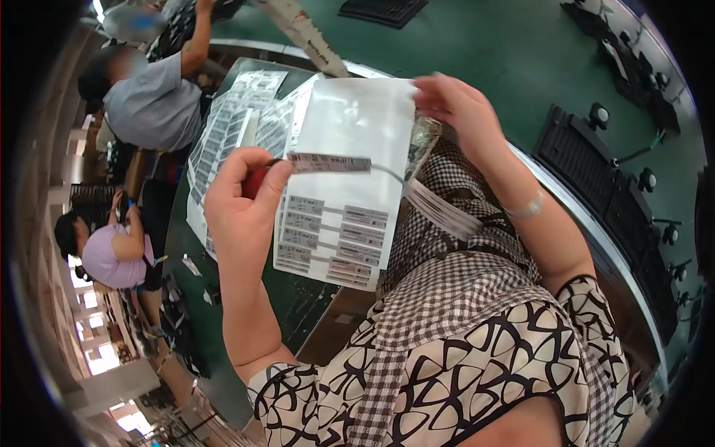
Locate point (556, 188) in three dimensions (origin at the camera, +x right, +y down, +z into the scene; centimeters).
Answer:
(32.0, -5.8, 27.8)

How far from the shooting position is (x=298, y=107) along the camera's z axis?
374 mm

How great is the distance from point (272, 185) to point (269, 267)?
0.903 feet

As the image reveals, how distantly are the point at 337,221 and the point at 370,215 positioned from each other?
5.4cm

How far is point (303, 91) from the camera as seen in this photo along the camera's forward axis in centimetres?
37.0

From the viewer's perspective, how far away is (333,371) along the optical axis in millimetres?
199

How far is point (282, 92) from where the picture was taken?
0.392m

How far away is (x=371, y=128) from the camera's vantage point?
33.1cm

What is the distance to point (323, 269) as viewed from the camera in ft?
1.189

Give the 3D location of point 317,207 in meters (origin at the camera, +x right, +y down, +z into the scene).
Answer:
(-0.077, -0.025, 0.362)

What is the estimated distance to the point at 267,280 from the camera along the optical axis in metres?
0.400

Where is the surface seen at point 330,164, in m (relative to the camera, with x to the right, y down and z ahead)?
(-0.028, -0.048, 0.180)

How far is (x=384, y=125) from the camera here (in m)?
0.325

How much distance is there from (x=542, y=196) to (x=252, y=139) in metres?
0.490

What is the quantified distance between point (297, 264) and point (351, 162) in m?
0.256

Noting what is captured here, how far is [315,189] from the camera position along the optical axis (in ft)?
1.191

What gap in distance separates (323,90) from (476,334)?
16.62 inches

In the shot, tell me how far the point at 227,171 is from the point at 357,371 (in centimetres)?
20.9
